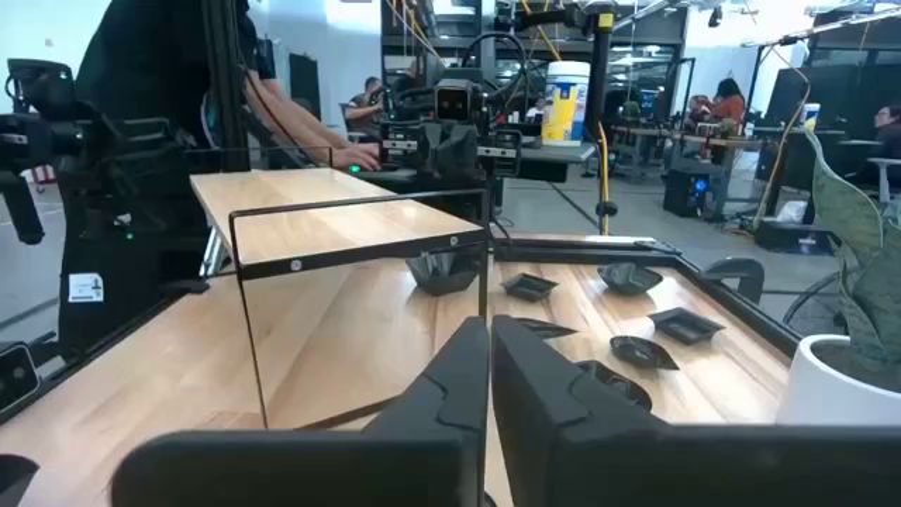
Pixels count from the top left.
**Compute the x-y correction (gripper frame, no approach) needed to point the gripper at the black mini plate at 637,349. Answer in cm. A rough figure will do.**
18 centimetres to the right and 20 centimetres down

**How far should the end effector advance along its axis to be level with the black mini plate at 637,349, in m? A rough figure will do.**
0.31 metres

